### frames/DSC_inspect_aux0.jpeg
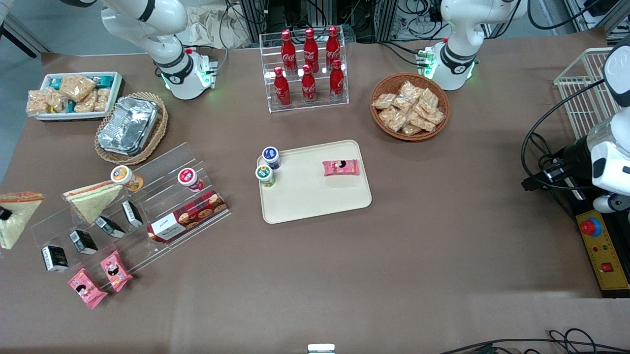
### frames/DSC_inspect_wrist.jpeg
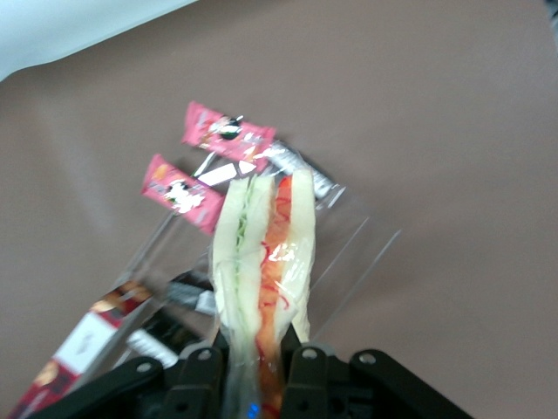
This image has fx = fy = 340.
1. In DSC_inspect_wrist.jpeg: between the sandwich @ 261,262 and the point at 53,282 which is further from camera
the point at 53,282
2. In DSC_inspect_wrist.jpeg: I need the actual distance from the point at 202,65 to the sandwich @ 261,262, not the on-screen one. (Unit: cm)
around 43.6 cm
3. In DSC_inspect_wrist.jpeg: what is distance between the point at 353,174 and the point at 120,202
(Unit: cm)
around 35.4 cm
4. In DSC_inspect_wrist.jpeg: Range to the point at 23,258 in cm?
around 52.4 cm
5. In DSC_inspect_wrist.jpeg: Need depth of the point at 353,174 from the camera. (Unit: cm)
around 48.9 cm
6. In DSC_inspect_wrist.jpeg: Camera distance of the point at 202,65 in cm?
around 49.6 cm
